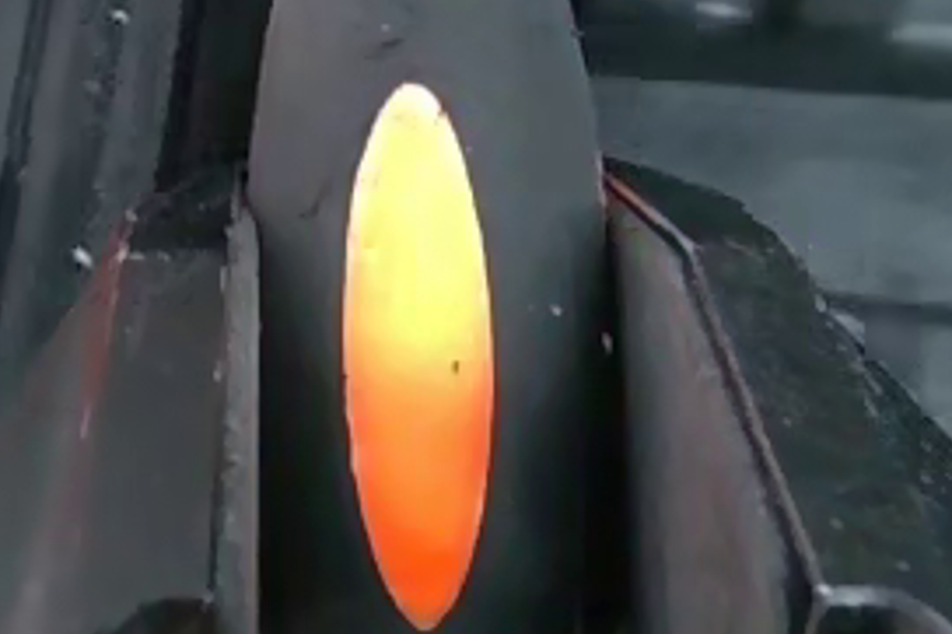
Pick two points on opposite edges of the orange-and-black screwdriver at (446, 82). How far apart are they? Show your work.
Physical span ≈ 1.9 cm
Edge pixels: (261, 88), (586, 79)
Span in pixels = √((586 - 261)² + (88 - 79)²) = 325 px
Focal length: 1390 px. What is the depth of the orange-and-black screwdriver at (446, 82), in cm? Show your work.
Depth = focal length · physical span / span in pixels = 1390 · 1.9 / 325 = 8.1 cm
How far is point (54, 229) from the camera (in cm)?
10.1
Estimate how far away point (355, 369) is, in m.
0.075
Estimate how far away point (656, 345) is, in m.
0.074
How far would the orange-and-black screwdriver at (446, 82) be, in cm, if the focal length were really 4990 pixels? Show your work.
Depth = focal length · physical span / span in pixels = 4990 · 1.9 / 325 = 29.2 cm
